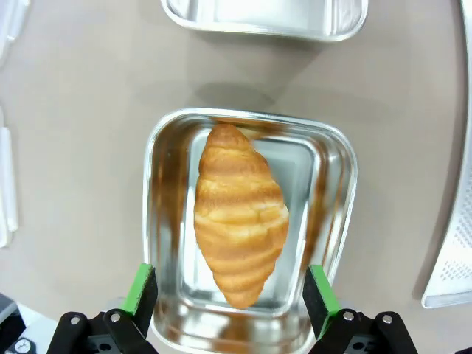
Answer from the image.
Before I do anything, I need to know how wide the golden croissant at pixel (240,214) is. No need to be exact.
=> Approx. 7 centimeters
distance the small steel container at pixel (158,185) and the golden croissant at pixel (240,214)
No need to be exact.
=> Approx. 6 centimeters
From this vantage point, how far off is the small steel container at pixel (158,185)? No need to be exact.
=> Approx. 17 centimeters
